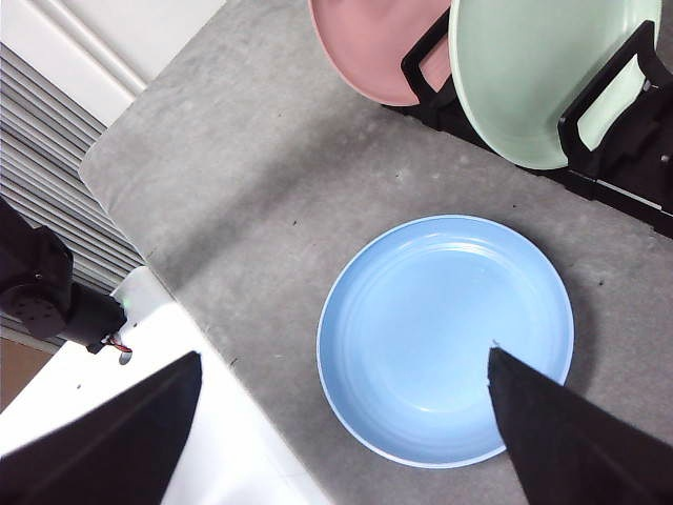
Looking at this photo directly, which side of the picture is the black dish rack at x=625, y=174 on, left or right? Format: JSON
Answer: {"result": "right"}
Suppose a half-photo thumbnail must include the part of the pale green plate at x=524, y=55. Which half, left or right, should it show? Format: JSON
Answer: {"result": "right"}
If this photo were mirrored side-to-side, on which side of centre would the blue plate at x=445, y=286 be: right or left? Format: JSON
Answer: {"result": "left"}
